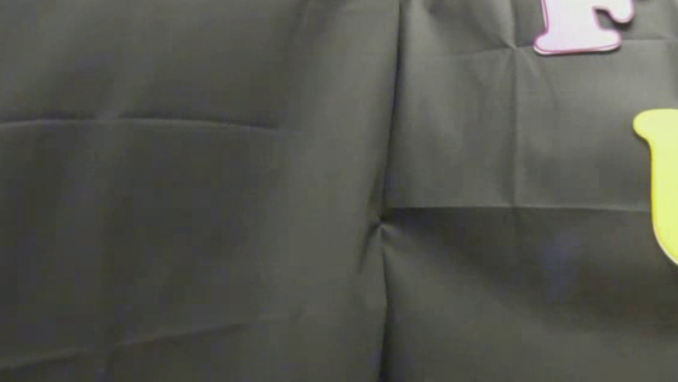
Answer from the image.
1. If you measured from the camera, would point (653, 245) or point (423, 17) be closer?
point (653, 245)
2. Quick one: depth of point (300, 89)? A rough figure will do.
roughly 0.77 meters
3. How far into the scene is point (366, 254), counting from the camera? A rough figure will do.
roughly 0.81 meters
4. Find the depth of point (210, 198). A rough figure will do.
roughly 0.64 meters
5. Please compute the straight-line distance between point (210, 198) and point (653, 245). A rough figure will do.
roughly 0.73 meters
